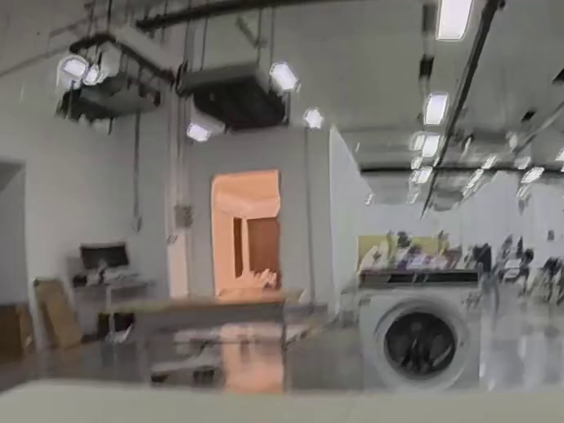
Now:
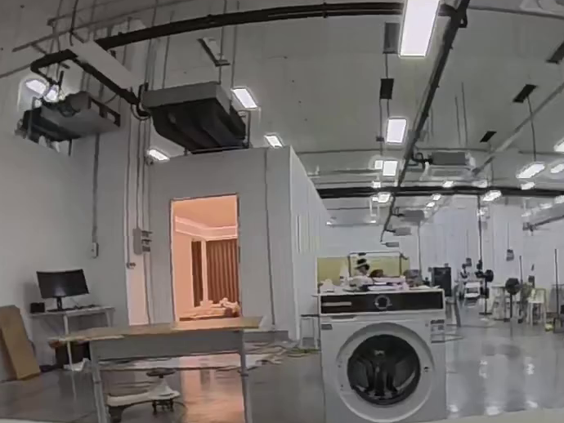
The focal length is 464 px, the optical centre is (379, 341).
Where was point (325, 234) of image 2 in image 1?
[366, 211]
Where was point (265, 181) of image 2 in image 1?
[305, 158]
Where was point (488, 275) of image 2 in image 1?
[528, 255]
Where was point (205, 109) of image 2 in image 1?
[245, 88]
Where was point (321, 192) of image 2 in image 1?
[363, 169]
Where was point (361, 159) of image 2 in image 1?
[402, 137]
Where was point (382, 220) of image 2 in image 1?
[423, 197]
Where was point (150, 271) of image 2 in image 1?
[191, 246]
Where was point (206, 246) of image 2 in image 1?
[247, 222]
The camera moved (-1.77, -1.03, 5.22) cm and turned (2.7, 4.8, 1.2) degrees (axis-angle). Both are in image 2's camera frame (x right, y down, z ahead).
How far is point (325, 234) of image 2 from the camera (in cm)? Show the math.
Match in image 1: (366, 211)
Lens distortion: small
Without the rotation = (366, 211) rotated by (-2.7, -4.8, -1.2) degrees = (325, 234)
Shift in x = 325 - 325 = 0 px, too small to triangulate
Depth ≈ 850.1 cm
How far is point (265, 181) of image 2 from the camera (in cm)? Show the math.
Match in image 1: (305, 158)
Lens distortion: too large to triangulate
Depth ≈ 669.1 cm
